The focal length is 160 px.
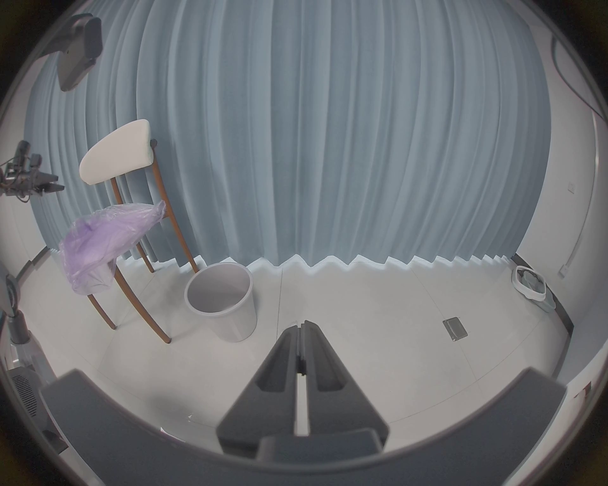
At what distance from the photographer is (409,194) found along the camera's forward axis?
0.659 metres

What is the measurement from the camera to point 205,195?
2.201 ft

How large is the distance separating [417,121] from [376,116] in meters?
0.186

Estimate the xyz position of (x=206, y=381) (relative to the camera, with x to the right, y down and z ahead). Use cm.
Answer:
(-32.4, 45.9, 38.9)

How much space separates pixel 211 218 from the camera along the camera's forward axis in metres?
0.740

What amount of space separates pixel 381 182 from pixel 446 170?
0.352 meters

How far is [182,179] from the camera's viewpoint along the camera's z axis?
58.3cm

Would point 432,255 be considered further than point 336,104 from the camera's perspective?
Yes

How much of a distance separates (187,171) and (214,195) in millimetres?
167

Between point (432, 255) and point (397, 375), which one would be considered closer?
point (397, 375)

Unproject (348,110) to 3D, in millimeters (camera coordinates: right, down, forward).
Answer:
(164, -484, 481)

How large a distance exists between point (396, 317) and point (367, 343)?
0.181 m

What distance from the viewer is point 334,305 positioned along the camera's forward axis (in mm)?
670

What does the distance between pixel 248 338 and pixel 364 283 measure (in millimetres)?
577

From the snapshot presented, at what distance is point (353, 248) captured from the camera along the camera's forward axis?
83.6 cm

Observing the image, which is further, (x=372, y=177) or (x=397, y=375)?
(x=372, y=177)

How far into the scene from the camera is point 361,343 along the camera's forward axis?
1.707 feet

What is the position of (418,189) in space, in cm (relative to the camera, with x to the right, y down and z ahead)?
(53.3, -24.9, 64.4)

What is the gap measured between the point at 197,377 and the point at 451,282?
1.270m

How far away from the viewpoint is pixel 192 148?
53.4 centimetres

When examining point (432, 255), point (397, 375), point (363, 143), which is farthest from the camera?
point (432, 255)

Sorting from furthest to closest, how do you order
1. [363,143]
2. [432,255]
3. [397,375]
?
1. [432,255]
2. [363,143]
3. [397,375]

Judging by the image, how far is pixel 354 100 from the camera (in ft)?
1.520
